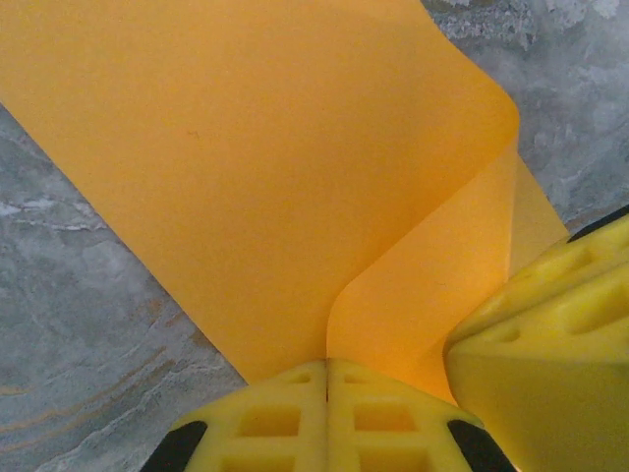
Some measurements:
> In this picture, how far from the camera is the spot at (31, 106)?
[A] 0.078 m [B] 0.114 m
A
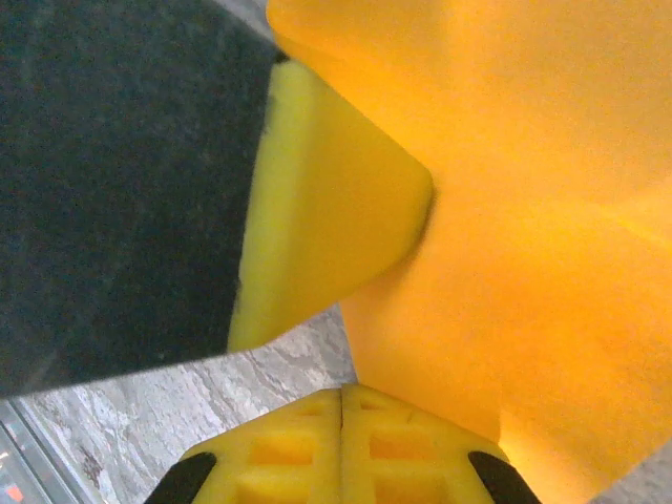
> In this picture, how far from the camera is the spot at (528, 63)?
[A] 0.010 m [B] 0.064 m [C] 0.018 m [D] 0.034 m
B
